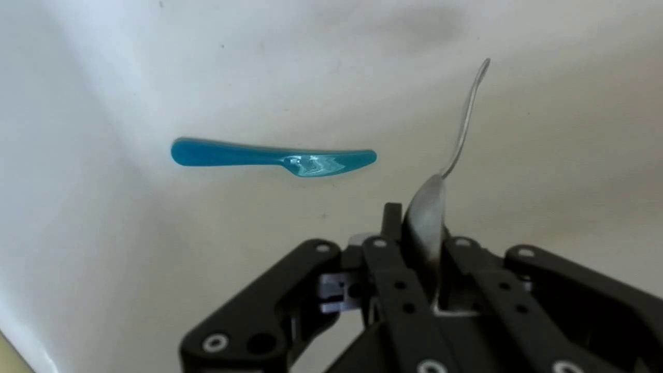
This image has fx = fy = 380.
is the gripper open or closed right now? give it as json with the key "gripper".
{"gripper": "closed"}
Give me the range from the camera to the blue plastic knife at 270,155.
roughly 32.8 cm
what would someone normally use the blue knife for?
it's normally used for cutting or spreading food.
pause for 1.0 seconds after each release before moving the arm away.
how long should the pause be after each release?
the pause should be 1.0 seconds.
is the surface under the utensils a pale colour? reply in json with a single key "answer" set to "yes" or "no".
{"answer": "yes"}
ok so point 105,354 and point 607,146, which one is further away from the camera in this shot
point 607,146
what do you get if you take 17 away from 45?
45 minus 17 is 28.
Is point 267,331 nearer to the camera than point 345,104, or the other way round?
point 267,331
